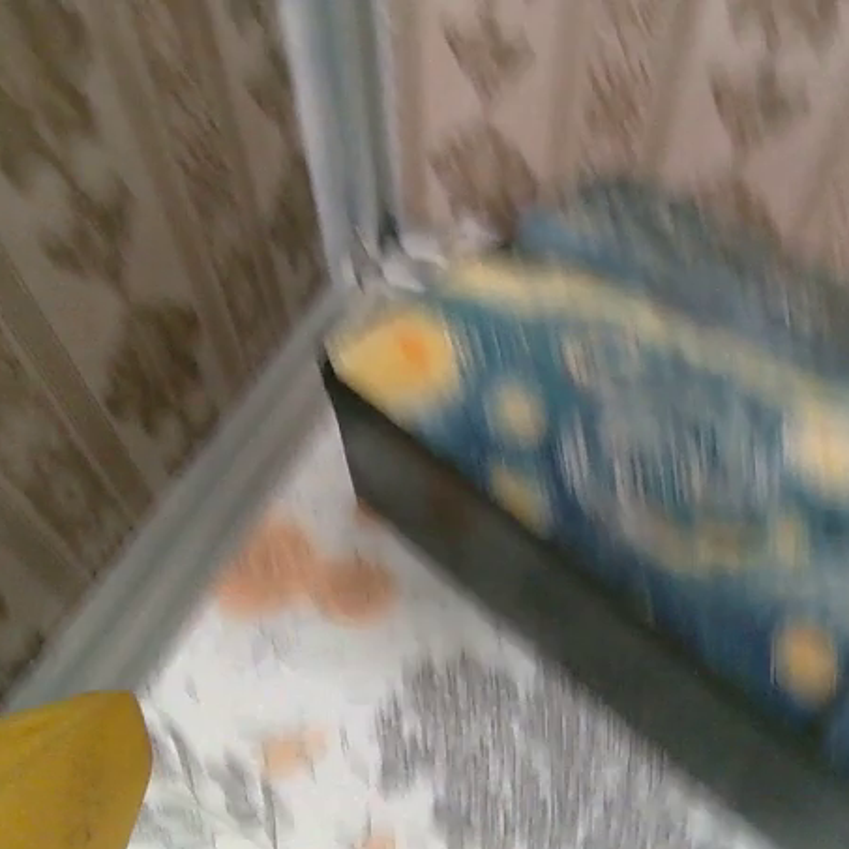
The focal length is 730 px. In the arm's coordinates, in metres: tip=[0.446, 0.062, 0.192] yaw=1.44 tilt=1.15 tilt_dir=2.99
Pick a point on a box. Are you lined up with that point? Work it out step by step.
Box: at (640, 431)
Where the gripper would land if lowered straight down: below the picture
Offset right in the picture ≈ 0.048 m
Offset up in the picture ≈ 0.120 m
Picture right, in the arm's axes = (cos(yaw), sin(yaw)) = (cos(1.44), sin(1.44)) = (0.130, 0.991)
Picture up, in the arm's axes = (-sin(yaw), cos(yaw)) = (-0.991, 0.130)
Move = offset right · picture right + offset up · picture up = 0.048 · (0.130, 0.991) + 0.120 · (-0.991, 0.130) = (-0.113, 0.063) m
New position = tip + move = (0.446, 0.062) + (-0.113, 0.063) = (0.333, 0.125) m
Length of the move = √((-0.113)² + 0.063²) = 0.129 m
Lined up (within 0.02 m)? 0.129 ≥ 0.02, so no
